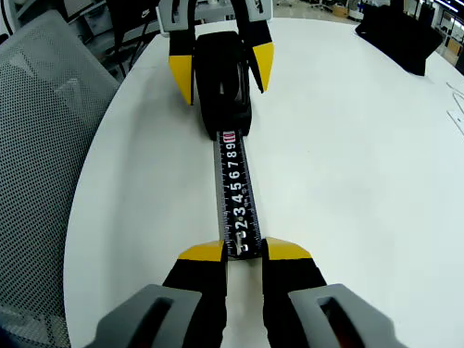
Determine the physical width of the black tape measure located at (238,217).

around 2.3 centimetres

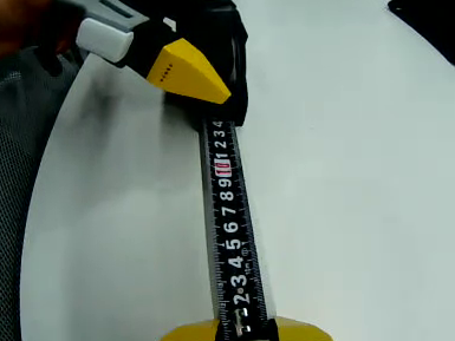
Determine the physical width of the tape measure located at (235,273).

around 2.2 centimetres

